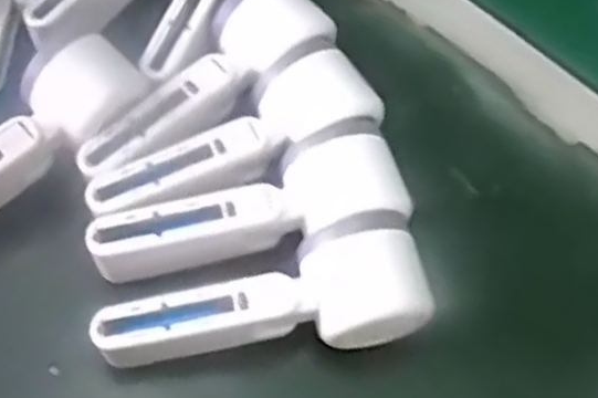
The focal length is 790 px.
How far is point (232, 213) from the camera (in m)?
0.395
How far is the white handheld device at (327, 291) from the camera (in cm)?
39.7
